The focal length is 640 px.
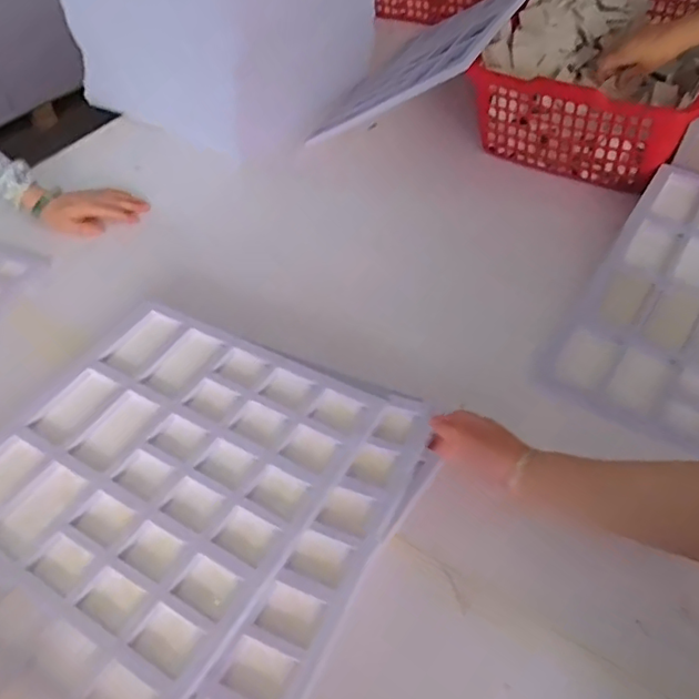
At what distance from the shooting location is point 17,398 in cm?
87.7

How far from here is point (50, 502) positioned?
63.2 centimetres

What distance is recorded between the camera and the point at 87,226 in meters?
0.98

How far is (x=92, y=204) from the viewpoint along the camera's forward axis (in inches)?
38.97

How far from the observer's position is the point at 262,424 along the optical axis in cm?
66.6

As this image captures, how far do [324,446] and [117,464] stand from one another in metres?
0.21

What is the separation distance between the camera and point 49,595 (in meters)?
0.57

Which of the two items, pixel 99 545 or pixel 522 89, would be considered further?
pixel 522 89

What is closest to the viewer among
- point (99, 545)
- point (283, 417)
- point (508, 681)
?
point (508, 681)

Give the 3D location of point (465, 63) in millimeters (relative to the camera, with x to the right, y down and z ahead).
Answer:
(174, -428, 942)

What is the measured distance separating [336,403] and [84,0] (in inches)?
34.13

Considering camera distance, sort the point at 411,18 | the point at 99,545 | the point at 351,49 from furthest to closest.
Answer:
1. the point at 411,18
2. the point at 351,49
3. the point at 99,545

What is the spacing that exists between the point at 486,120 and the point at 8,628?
2.956 ft

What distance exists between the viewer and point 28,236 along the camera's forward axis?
3.180 ft

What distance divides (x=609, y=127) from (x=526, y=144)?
148 mm

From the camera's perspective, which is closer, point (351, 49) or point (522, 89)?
point (522, 89)

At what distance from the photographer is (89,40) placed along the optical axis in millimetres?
1125

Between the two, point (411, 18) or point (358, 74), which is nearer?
point (358, 74)

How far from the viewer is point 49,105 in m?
2.47

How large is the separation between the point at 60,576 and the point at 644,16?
1257 mm

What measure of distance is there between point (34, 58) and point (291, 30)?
1699 mm

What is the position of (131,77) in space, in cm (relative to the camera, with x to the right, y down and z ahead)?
(-38.8, -48.6, 114.6)

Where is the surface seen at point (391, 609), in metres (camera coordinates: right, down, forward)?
(0.037, 0.226, 0.557)
